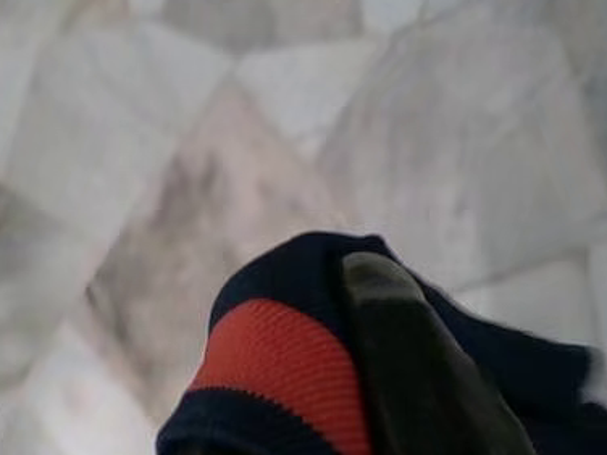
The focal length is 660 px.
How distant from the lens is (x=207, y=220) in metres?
0.821

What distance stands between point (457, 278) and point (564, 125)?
0.640 ft

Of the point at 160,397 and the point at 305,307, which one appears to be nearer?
the point at 305,307

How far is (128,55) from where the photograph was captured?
943 millimetres

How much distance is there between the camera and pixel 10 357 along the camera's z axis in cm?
84.4

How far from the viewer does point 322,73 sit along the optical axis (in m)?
0.841

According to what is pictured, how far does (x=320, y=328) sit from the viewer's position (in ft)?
0.215

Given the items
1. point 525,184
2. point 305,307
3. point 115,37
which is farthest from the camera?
point 115,37

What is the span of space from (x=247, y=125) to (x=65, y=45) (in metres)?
0.355

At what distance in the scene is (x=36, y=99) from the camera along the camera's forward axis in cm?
97.4

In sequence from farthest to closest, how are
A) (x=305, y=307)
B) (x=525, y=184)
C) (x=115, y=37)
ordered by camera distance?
1. (x=115, y=37)
2. (x=525, y=184)
3. (x=305, y=307)

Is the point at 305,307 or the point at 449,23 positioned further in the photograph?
the point at 449,23

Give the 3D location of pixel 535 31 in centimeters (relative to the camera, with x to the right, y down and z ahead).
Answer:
(25.4, -21.5, 78.0)

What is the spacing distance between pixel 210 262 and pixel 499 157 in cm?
34.8

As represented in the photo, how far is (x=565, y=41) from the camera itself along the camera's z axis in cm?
76.4

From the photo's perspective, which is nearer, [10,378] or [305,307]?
[305,307]

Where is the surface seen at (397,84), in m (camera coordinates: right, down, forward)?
(0.109, -0.166, 0.805)

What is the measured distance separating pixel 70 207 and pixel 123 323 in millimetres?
196

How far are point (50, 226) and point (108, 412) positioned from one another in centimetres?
28.1

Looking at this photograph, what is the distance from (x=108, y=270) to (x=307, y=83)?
1.146 ft

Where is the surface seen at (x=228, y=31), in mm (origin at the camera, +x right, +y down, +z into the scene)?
(-102, -263, 903)

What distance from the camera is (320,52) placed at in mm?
850

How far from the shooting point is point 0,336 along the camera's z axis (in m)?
0.859
